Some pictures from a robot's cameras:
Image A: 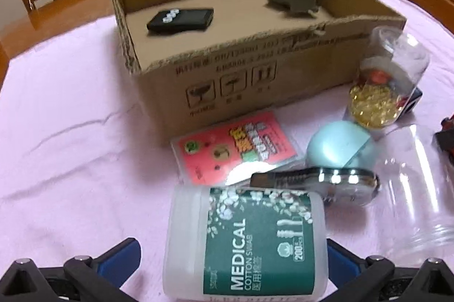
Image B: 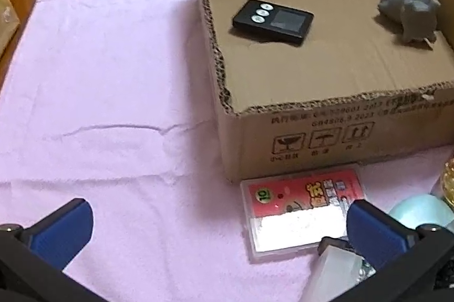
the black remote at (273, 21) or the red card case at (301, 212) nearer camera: the red card case
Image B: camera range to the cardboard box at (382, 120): 24 cm
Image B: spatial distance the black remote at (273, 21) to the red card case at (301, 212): 18 cm
